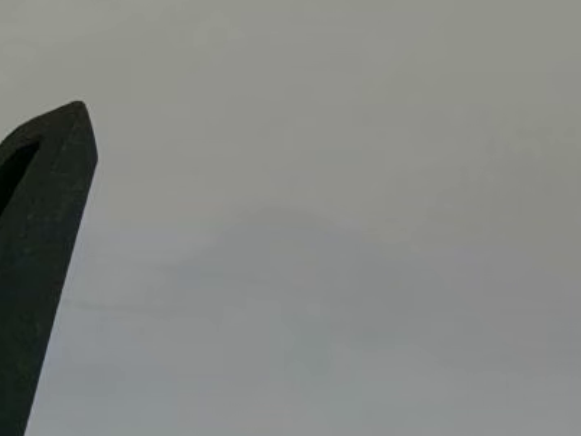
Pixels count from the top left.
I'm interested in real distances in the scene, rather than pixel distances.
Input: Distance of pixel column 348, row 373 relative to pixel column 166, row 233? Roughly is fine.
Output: approx. 0.11 m
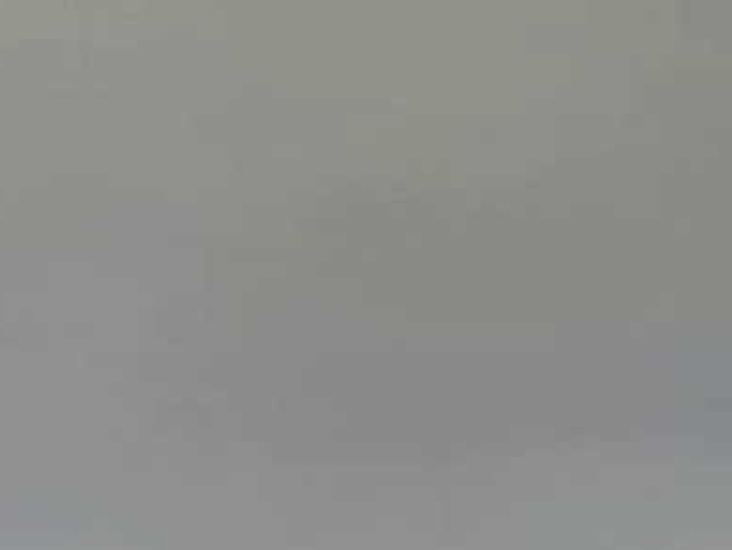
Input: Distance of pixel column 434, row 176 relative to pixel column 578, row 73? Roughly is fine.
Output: approx. 0.10 m
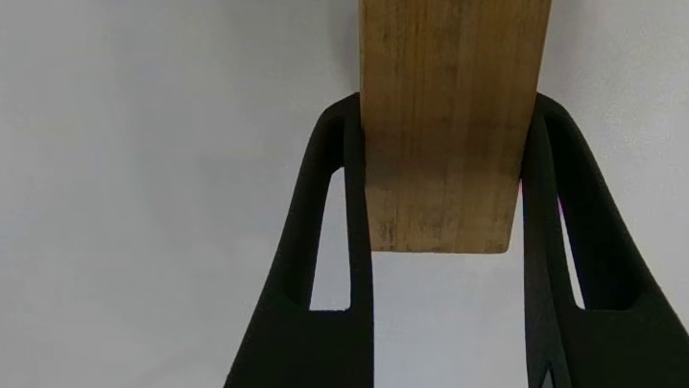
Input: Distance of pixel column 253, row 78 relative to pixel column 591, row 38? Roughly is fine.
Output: approx. 0.10 m
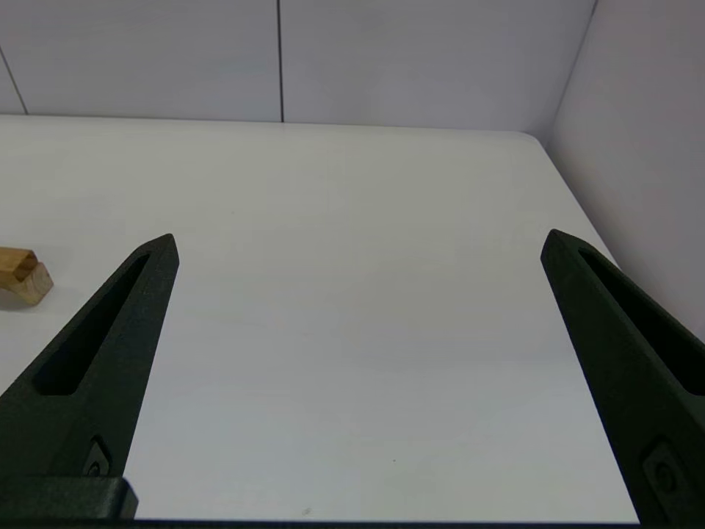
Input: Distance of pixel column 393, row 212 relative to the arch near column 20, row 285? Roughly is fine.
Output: approx. 0.36 m
